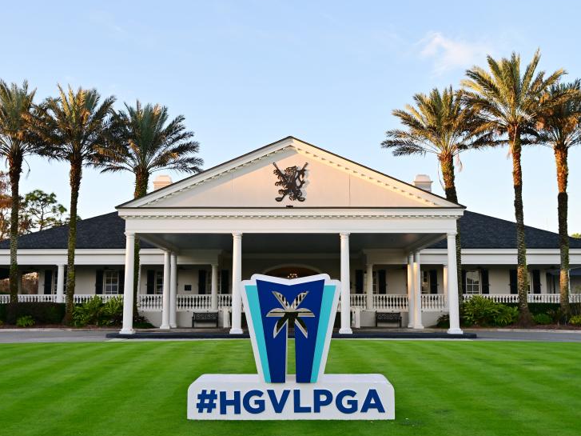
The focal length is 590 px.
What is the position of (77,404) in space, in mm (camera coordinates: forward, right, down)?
(9094, -3298, 2890)

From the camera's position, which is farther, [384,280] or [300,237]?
[384,280]

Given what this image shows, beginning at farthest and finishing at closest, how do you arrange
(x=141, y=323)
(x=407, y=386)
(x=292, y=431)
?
(x=141, y=323), (x=407, y=386), (x=292, y=431)

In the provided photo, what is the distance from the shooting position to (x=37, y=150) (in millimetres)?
33678

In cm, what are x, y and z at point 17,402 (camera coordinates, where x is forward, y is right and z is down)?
(927, -431, 291)

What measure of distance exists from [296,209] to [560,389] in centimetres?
1568

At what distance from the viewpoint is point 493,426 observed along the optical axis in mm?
7693

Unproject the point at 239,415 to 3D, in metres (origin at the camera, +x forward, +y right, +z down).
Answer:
(8.21, -0.72, 2.77)

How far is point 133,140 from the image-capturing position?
33.7 metres

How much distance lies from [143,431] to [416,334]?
62.0 ft

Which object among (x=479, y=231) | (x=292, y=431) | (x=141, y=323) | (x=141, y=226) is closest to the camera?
(x=292, y=431)

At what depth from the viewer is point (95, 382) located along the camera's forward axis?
11116 millimetres

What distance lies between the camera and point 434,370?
1253cm

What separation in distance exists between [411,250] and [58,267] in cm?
2146

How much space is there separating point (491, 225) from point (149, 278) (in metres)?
22.7

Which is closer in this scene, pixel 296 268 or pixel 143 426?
pixel 143 426

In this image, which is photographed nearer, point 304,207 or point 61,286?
point 304,207

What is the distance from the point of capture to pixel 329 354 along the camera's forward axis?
1545 centimetres

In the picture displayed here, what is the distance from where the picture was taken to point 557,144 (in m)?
32.8

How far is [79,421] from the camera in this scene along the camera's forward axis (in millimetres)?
8054

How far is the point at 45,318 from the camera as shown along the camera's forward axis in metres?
33.7

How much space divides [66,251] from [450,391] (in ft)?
101

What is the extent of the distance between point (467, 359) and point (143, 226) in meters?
15.2
